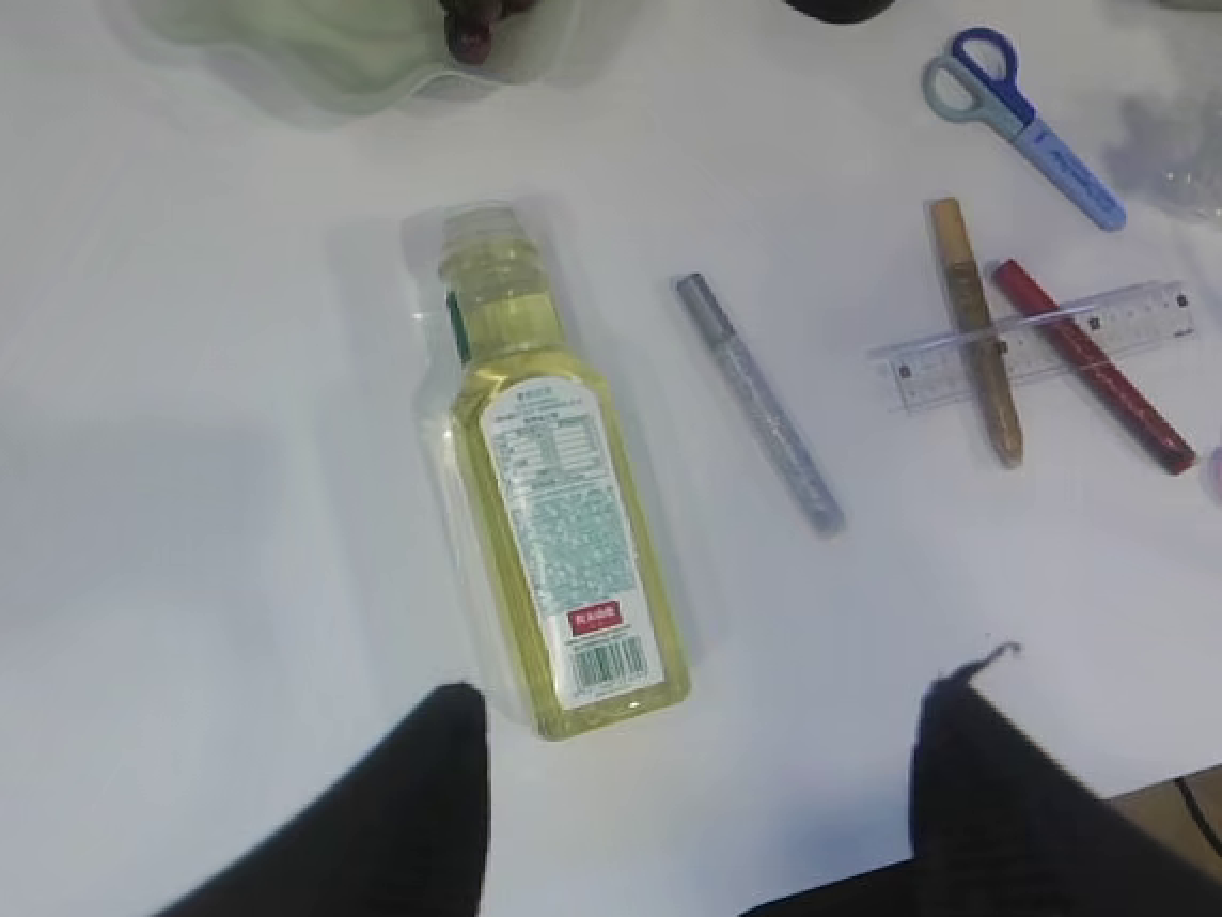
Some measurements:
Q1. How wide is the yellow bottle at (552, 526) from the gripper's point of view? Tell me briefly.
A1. It's about 0.059 meters across.

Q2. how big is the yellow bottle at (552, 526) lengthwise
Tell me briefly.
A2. I make the yellow bottle at (552, 526) about 0.201 meters.

